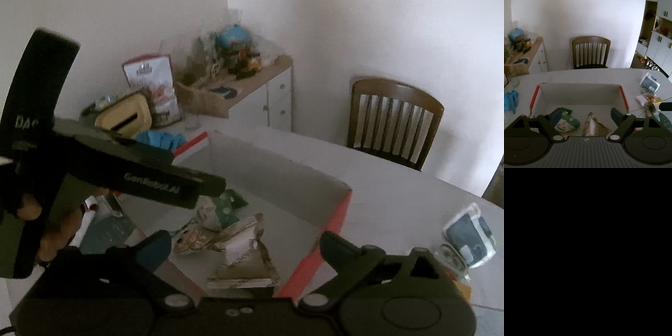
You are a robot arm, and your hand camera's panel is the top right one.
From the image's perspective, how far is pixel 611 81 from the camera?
0.481 meters

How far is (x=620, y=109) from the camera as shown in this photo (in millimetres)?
291

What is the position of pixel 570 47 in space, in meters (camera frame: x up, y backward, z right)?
(0.425, -1.071, -0.203)

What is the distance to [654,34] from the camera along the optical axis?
180.4 centimetres

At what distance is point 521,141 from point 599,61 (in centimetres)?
120.4

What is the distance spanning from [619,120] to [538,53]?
825 mm

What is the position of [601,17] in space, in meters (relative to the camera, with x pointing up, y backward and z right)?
(0.742, -0.895, 0.157)

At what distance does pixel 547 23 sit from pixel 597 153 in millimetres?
1103

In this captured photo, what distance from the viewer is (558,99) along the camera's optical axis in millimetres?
336

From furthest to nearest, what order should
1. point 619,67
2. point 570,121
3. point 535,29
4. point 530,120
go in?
point 619,67
point 535,29
point 570,121
point 530,120

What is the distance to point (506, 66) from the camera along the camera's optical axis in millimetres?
410

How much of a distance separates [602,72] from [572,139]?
49.7 centimetres

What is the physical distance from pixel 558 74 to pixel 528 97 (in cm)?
20.4

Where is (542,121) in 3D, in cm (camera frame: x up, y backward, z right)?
(-3.7, -8.3, -4.5)

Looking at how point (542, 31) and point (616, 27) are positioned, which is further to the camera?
point (616, 27)

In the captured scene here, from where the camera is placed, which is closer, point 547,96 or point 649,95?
point 547,96

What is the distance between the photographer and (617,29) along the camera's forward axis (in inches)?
40.17

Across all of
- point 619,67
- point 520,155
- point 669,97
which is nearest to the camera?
point 520,155

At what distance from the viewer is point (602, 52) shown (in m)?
1.128

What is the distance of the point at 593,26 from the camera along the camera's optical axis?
37.43 inches

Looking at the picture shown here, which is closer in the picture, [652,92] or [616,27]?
[652,92]

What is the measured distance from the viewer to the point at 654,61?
2.056 meters

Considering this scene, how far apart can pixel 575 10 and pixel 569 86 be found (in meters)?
0.910
